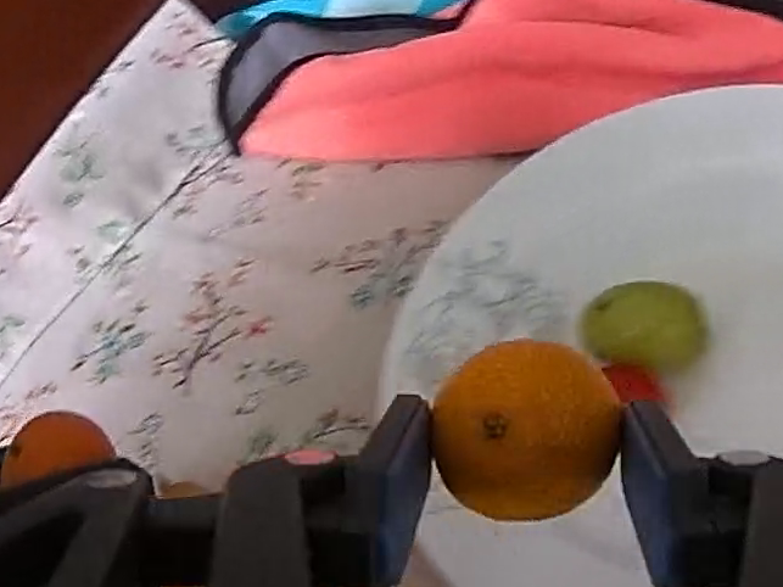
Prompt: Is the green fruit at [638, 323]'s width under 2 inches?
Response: Yes.

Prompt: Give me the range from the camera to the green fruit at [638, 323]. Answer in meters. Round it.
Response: 0.25 meters.

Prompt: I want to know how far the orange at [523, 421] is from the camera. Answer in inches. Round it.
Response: 5 inches.

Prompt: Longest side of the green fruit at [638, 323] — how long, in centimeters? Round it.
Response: 4 centimeters.

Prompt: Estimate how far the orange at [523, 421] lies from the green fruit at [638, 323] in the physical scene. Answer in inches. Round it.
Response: 5 inches.

